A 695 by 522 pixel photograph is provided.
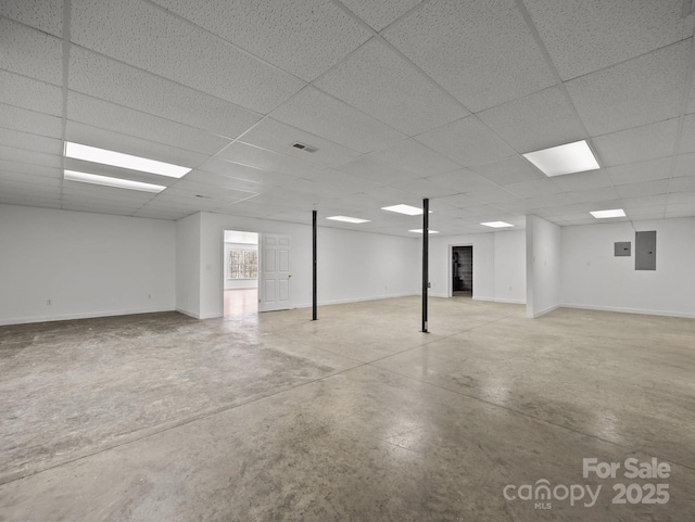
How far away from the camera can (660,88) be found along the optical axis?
217 centimetres

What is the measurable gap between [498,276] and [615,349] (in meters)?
6.20

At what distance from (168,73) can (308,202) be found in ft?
13.8

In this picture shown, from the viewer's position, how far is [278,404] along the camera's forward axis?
289cm

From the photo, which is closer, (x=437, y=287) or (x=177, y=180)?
(x=177, y=180)

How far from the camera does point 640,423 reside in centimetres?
258

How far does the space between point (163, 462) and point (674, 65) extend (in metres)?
4.17

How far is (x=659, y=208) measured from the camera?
672 cm

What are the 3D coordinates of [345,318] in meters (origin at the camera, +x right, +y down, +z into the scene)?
(-0.04, 1.42, 7.62)

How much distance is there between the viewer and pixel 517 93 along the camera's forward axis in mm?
2275

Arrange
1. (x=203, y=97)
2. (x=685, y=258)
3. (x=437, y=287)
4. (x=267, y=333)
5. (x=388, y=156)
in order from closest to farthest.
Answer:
1. (x=203, y=97)
2. (x=388, y=156)
3. (x=267, y=333)
4. (x=685, y=258)
5. (x=437, y=287)

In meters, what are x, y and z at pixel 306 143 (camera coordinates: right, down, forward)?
(-0.43, -1.24, 3.25)

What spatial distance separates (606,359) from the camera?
4.34m

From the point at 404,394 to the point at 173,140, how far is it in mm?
3508

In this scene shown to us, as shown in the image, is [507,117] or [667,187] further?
[667,187]

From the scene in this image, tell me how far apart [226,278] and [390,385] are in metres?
13.3

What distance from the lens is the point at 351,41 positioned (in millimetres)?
1766

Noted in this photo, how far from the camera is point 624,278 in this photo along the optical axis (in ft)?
28.6

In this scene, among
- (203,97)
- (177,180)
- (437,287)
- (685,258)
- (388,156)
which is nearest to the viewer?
(203,97)

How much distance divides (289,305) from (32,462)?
7029 mm

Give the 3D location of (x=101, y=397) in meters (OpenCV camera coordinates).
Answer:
(-2.43, 1.35, 3.04)

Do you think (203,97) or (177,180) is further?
(177,180)

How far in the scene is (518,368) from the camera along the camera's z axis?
395 cm
